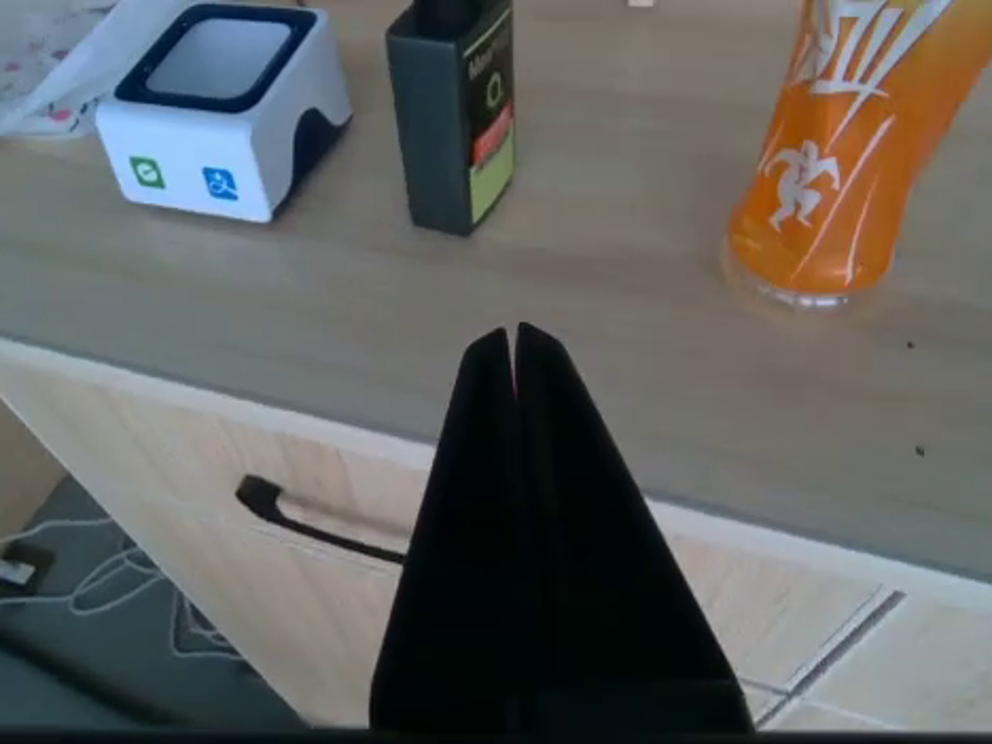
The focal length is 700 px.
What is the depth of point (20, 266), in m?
0.38
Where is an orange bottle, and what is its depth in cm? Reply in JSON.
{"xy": [846, 147], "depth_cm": 24.6}
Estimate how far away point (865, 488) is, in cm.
25.9
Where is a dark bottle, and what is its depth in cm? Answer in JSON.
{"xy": [454, 117], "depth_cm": 30.2}
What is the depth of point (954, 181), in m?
0.35
